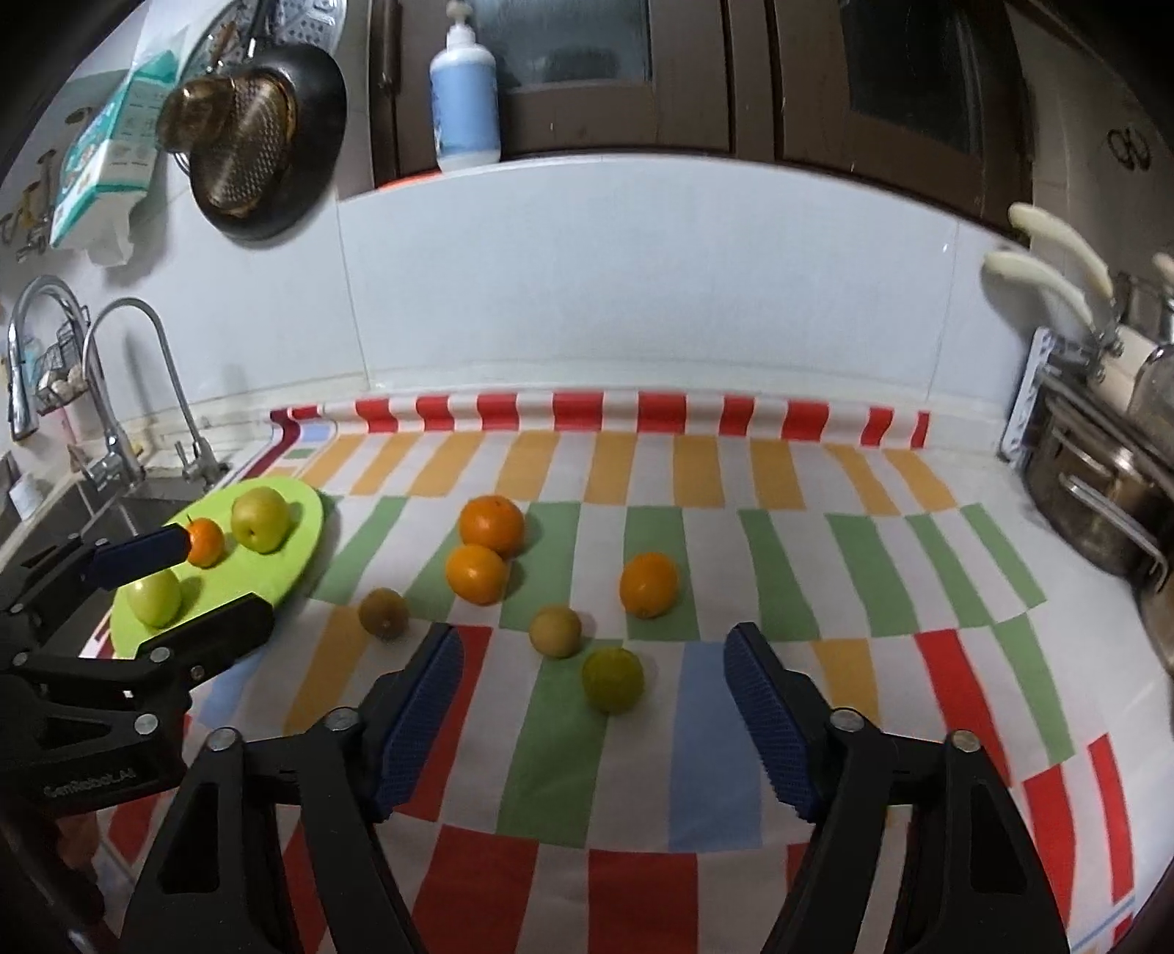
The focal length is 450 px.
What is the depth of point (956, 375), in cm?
34.5
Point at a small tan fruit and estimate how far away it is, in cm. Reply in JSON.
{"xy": [381, 610], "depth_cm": 21.6}
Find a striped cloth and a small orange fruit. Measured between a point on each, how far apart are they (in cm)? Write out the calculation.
Striped cloth: at (564, 826), depth ≈ 14.9 cm
Small orange fruit: at (650, 581), depth ≈ 22.9 cm
Gap in the image plane ≈ 9.9 cm
Depth gap = 22.9 − 14.9 = 8.0 cm
Total distance = √(gap in the image plane² + depth gap²) = √(9.9² + 8.0²) = 12.7 cm
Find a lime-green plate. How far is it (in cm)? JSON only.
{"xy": [242, 571], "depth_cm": 26.0}
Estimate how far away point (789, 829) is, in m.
0.14
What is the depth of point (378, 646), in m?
0.22
